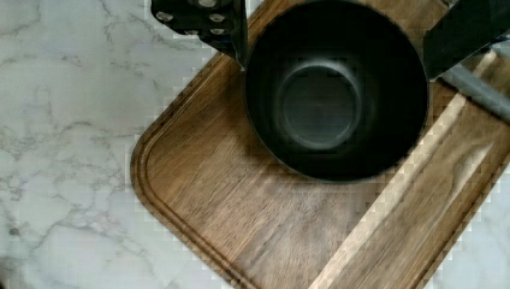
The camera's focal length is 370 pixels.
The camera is 15 inches above the counter.
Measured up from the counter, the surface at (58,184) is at 0 inches.
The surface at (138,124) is 0 inches above the counter.
